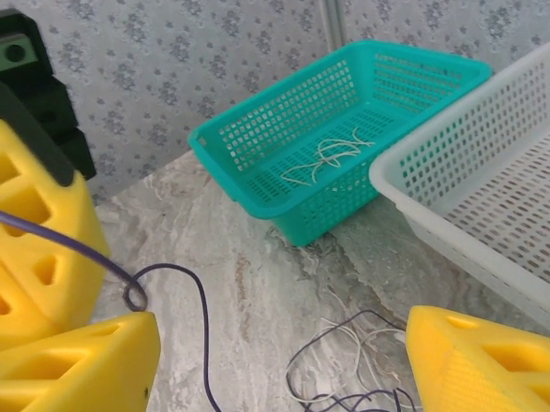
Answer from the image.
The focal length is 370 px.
the white basket seen at (482,180) horizontal side vs hand ... right
the white basket seen at (482,180) approach depth from the jaw tips ... 0.343 m
